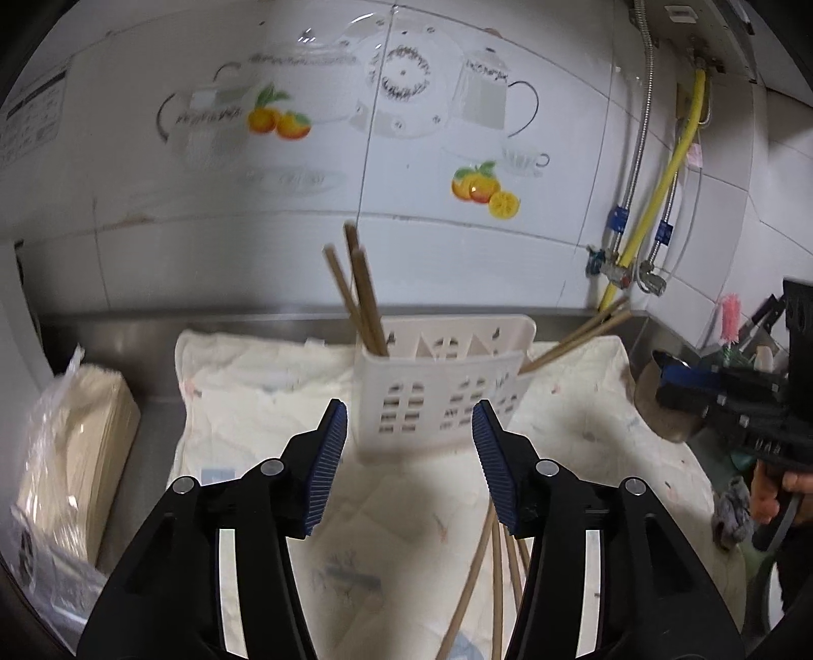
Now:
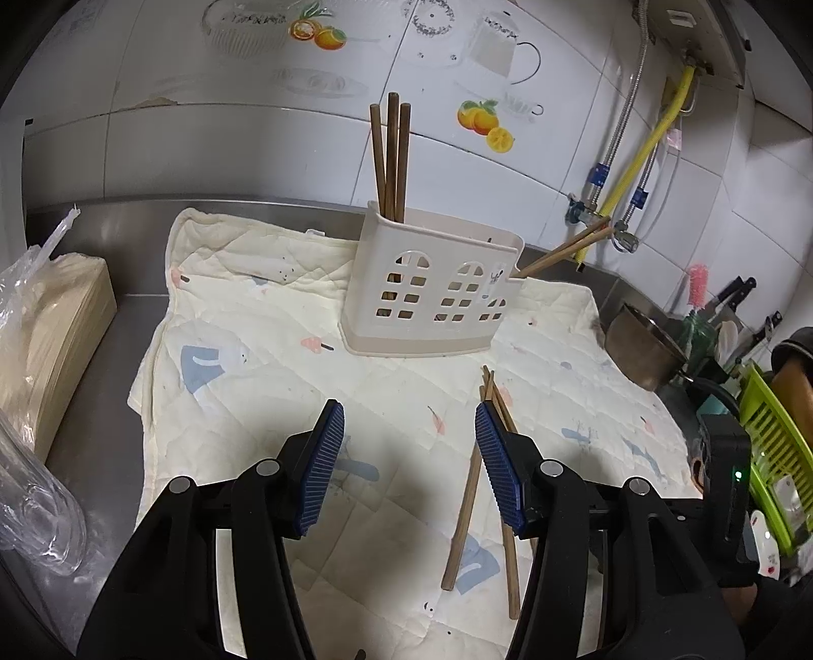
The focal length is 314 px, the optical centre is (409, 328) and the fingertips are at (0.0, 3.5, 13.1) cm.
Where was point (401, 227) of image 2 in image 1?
[388, 363]
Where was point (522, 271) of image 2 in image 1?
[532, 363]
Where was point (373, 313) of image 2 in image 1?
[375, 431]
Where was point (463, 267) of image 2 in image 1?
[462, 383]
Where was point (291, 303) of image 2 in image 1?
[301, 410]
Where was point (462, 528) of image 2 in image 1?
[455, 627]
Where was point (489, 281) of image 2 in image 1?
[494, 386]
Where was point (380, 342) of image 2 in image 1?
[387, 451]
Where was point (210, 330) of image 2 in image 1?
[225, 449]
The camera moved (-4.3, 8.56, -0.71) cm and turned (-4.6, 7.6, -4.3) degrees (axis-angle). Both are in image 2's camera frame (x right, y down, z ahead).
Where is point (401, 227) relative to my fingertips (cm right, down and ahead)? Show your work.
Match in image 1: (388, 363)
Lens distortion: small
Corrected for the turn = (388, 363) rotated by (4.6, -7.6, 4.3) degrees = (344, 335)
Disparity in y = 335 − 227 = 108 px
Pixels from centre = 335 − 328 = 7 px
Depth = (focal length × move down − pixels from centre × move ahead) / disparity = (314 × 8.56 − 7 × (-0.71)) / 108 = (2687.84 − (-4.97)) / 108 = 2692.81 / 108 = 24.9 cm
Right of the camera ≈ -0.6 cm
Down from the camera ≈ -8.3 cm
From the fingertips = (right, down, depth) − fingertips = (-0.6, -8.3, 24.9) − (0.0, 3.5, 13.1) = (-0.6, -11.8, 11.8) cm
If I closed now, would that point be between the fingertips? no
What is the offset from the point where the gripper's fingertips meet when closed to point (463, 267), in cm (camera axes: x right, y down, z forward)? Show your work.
Match in image 1: (462, 383)
Lens distortion: small
Corrected for the turn = (462, 383) rotated by (4.6, -7.6, 4.3) degrees = (416, 359)
Disparity in y = 359 − 267 = 92 px
Pixels from centre = 359 − 328 = 31 px
Depth = (focal length × move down − pixels from centre × move ahead) / disparity = (314 × 8.56 − 31 × (-0.71)) / 92 = (2687.84 − (-22.01)) / 92 = 2709.85 / 92 = 29.5 cm
Right of the camera = (x − centre x) × depth / focal length = (463 − 409) × 29.5 / 314 = 5.1 cm
Down from the camera = (y − centre y) × depth / focal length = (267 − 328) × 29.5 / 314 = -5.7 cm
From the fingertips = (right, down, depth) − fingertips = (5.1, -5.7, 29.5) − (0.0, 3.5, 13.1) = (5.1, -9.2, 16.4) cm
If I closed now, would that point be between the fingertips? no
